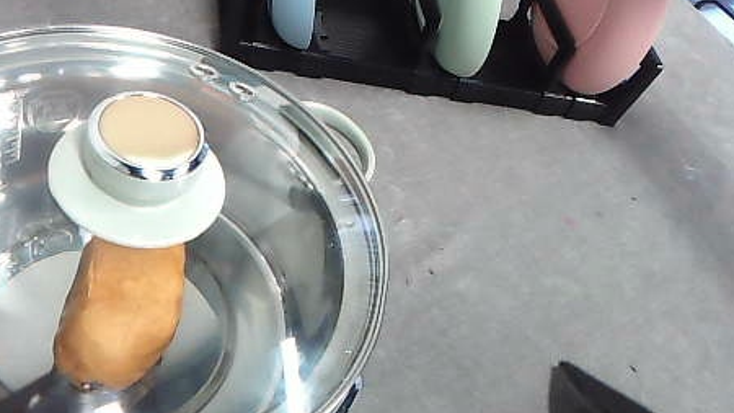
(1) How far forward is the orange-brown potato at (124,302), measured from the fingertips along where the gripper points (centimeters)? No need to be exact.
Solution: Something like 20 cm.
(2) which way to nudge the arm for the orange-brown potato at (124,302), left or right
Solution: Going by the photo, left.
